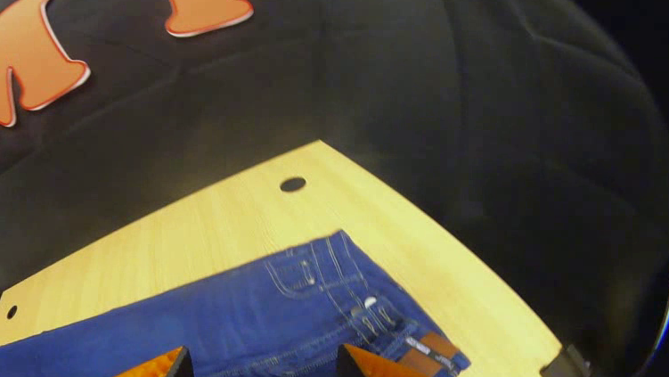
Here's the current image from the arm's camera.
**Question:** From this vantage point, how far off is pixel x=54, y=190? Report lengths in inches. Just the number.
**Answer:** 14.5

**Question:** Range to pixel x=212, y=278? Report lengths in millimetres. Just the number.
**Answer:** 372

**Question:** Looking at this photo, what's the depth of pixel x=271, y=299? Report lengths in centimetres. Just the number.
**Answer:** 32.8

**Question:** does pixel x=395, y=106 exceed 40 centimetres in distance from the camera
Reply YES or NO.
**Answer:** YES

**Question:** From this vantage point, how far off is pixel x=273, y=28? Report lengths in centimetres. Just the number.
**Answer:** 46.3

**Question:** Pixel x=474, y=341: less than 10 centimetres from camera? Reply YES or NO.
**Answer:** NO

